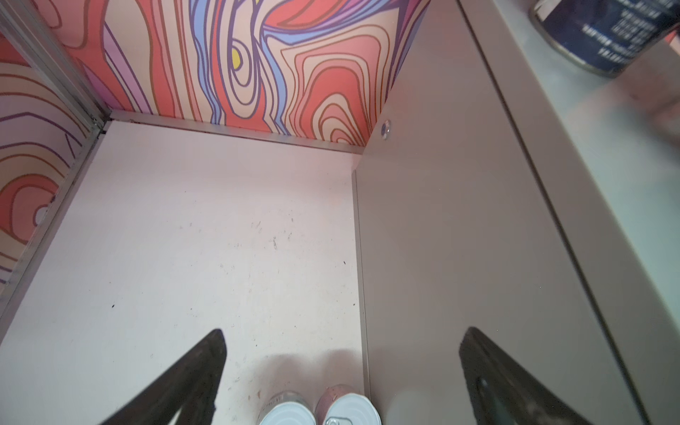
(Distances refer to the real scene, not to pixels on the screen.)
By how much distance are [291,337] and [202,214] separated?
241 mm

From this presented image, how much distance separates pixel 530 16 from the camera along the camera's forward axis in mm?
164

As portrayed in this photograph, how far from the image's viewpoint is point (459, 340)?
17.7 cm

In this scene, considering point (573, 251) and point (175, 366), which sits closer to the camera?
point (175, 366)

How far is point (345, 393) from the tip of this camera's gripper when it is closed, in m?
0.26

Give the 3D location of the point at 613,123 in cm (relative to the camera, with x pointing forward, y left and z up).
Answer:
(13.0, -14.8, 4.3)

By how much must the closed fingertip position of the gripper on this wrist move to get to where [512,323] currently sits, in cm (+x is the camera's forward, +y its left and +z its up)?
(4.2, -9.8, -1.1)

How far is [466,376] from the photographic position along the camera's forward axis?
92 mm

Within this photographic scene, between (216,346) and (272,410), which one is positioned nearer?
(216,346)

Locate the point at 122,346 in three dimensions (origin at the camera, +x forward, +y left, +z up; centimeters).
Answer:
(31.0, 28.7, -16.8)

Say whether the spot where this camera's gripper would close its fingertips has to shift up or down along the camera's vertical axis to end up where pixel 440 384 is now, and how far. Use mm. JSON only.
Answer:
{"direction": "down", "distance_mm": 84}

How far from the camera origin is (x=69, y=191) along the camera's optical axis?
383 mm

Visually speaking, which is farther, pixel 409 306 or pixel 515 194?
pixel 409 306

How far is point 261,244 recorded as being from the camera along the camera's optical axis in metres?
0.41

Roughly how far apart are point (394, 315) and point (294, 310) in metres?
0.17

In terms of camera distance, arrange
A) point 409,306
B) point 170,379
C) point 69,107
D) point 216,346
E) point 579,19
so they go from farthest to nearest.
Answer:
point 69,107 > point 409,306 > point 579,19 > point 216,346 > point 170,379

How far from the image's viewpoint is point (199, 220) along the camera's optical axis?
40.0 cm

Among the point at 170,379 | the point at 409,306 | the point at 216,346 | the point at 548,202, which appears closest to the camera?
the point at 170,379

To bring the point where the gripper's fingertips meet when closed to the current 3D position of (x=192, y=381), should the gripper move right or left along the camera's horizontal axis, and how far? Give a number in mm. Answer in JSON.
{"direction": "left", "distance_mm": 47}

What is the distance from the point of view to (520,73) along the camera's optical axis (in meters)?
0.14

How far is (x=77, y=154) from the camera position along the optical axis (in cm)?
42.5

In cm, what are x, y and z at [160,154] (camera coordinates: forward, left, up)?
(43.2, 33.1, 9.2)

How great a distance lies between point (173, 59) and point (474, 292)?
20.70 inches

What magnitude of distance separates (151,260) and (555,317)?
0.46 meters

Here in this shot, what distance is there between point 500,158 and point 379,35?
1.087ft

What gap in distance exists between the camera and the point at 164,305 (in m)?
0.34

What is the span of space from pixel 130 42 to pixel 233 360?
479 mm
